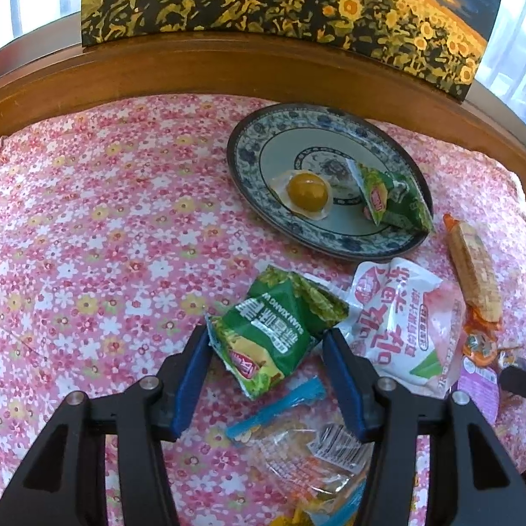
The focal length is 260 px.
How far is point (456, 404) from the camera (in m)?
0.058
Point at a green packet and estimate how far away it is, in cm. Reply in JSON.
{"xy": [265, 335], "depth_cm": 10.7}
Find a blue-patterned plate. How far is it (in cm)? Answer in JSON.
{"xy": [279, 137], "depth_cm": 21.1}
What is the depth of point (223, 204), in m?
0.167
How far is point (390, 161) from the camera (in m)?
0.219
